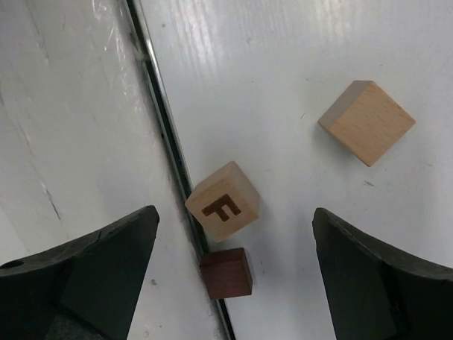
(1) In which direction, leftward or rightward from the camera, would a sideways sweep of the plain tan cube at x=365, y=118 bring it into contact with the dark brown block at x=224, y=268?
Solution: leftward
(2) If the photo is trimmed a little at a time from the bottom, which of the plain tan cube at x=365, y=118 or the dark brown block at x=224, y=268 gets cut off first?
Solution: the dark brown block
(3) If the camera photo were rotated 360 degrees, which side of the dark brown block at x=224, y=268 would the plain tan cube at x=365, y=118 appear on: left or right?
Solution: right
